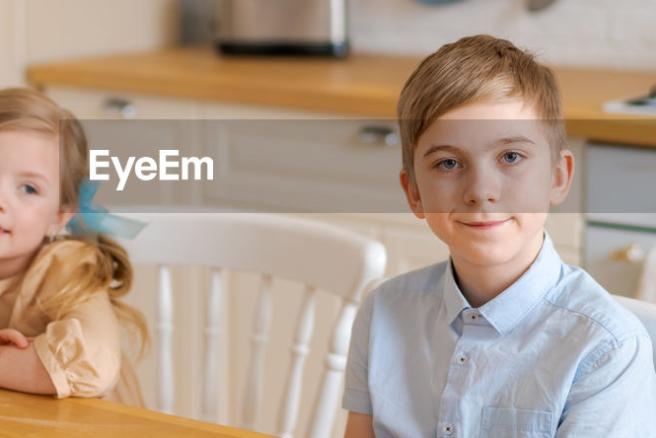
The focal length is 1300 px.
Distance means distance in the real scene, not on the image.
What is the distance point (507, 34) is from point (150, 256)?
142cm

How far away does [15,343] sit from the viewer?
133 centimetres

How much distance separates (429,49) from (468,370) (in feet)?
5.66

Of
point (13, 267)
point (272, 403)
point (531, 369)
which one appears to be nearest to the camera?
point (531, 369)

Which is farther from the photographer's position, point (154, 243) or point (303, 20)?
point (303, 20)

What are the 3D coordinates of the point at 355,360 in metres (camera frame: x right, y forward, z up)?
(0.03, 1.35, -0.15)

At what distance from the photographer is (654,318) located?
1.26m

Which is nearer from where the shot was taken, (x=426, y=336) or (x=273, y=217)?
(x=426, y=336)

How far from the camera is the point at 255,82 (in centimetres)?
244

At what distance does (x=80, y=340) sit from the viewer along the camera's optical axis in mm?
1287

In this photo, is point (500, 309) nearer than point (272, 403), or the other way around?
point (500, 309)

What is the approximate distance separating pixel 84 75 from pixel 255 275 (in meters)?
0.53

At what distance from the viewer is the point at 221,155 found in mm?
2542

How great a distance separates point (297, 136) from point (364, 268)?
99cm

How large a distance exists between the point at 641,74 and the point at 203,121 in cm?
88

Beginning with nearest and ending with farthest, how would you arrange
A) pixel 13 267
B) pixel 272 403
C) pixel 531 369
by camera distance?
pixel 531 369, pixel 13 267, pixel 272 403

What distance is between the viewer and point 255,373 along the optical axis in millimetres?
1557

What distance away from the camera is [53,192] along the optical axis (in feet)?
4.80

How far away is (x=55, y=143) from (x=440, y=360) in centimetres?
51

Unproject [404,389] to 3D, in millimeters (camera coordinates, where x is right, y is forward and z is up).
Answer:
(77, 1317, -170)

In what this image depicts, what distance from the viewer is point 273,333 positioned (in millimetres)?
2533

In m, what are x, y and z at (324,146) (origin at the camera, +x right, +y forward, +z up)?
(-0.01, 2.41, 0.13)

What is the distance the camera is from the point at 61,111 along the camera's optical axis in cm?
150
